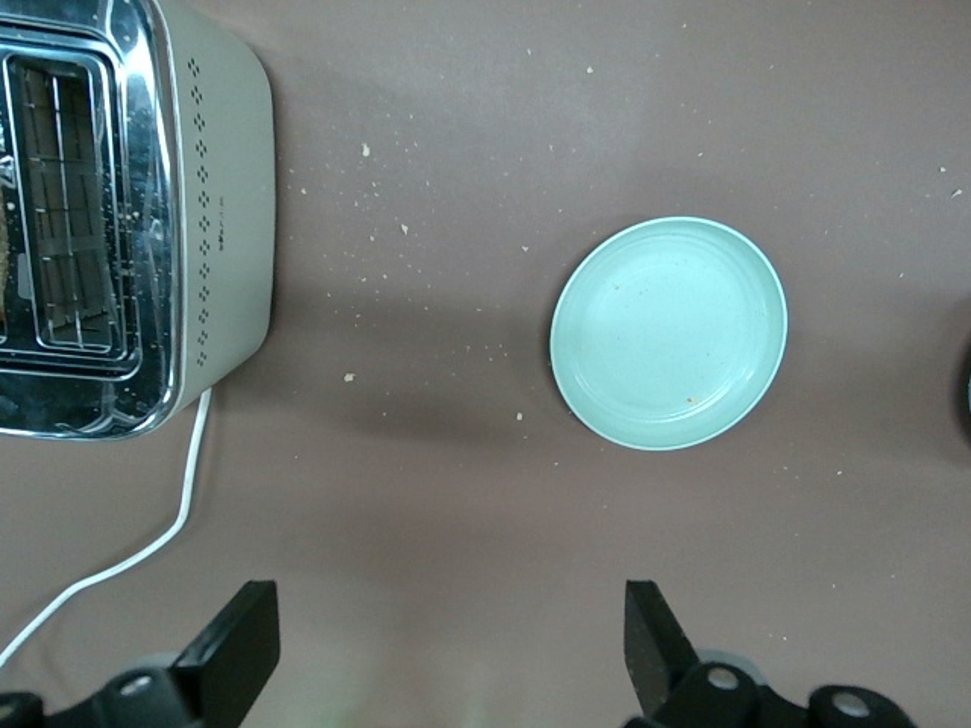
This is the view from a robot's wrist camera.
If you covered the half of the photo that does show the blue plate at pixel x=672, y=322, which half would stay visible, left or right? left
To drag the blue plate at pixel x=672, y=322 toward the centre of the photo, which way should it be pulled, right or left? left
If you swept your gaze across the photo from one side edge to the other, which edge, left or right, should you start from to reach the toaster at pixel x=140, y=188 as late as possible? right
